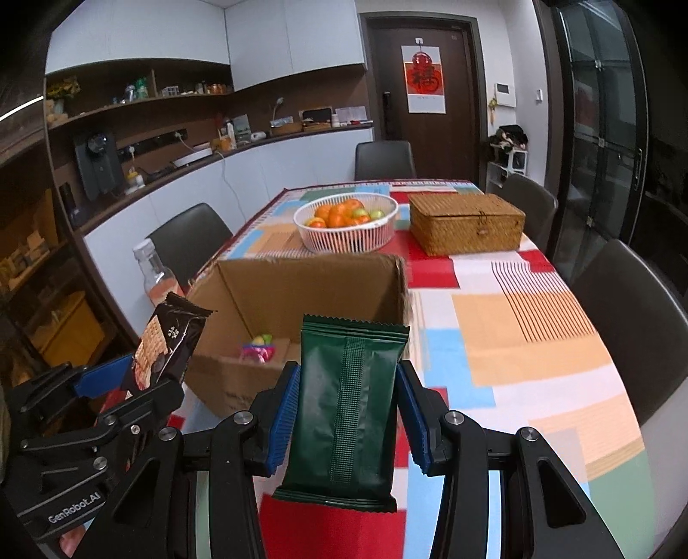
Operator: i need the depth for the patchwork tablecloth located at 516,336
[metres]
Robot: The camera is 0.347 m from the patchwork tablecloth located at 516,336.
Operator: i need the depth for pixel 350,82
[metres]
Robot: The camera is 1.620 m from pixel 350,82.
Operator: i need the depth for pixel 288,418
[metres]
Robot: The camera is 0.091 m from pixel 288,418.
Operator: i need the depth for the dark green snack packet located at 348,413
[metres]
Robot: The camera is 0.106 m from the dark green snack packet located at 348,413.
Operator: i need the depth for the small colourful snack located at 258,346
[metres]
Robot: The camera is 0.360 m from the small colourful snack located at 258,346.
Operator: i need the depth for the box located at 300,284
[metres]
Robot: The camera is 0.312 m from the box located at 300,284.
